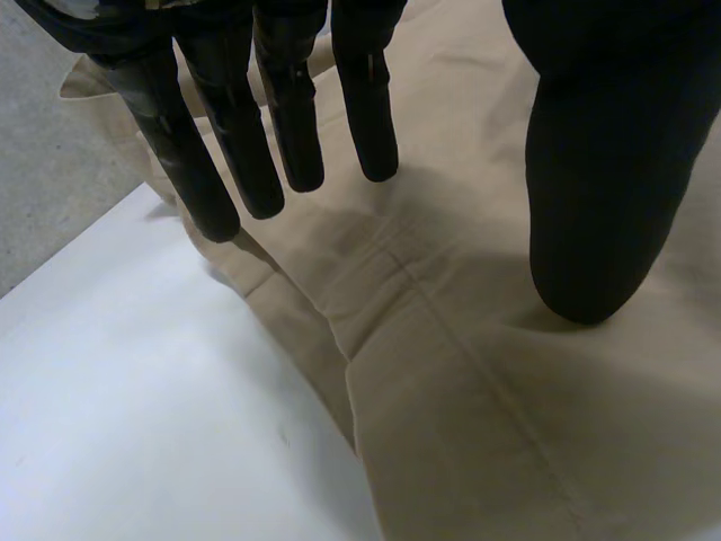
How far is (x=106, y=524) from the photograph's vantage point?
0.153 meters

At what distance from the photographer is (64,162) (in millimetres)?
518

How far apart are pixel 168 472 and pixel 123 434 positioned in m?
0.042

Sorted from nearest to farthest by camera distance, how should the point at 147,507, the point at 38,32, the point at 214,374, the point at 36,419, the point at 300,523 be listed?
the point at 300,523, the point at 147,507, the point at 214,374, the point at 36,419, the point at 38,32

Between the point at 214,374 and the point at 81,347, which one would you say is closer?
the point at 214,374

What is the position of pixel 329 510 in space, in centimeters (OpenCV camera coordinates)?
(-0.9, 6.5, 12.1)

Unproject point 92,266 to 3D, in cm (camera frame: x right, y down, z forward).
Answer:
(-23.9, -0.7, 39.0)

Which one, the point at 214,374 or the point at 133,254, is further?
the point at 133,254

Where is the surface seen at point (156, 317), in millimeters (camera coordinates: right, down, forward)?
(-116, 24, 249)

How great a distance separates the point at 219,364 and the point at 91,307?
179mm

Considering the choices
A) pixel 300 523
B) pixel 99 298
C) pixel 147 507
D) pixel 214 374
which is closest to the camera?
pixel 300 523

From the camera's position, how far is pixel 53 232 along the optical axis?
0.524m

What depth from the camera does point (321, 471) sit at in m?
0.131

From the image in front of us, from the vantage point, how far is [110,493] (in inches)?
6.45

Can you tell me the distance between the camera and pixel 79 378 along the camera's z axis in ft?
0.790

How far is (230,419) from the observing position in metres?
0.162

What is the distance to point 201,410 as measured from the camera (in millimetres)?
173

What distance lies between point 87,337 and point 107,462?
0.413 ft

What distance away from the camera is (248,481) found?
139mm

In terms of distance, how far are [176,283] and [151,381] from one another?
79mm

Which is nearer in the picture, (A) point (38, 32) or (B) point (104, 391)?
(B) point (104, 391)

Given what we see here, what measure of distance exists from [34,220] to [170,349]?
1.387 ft

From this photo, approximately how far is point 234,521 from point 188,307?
0.134 metres
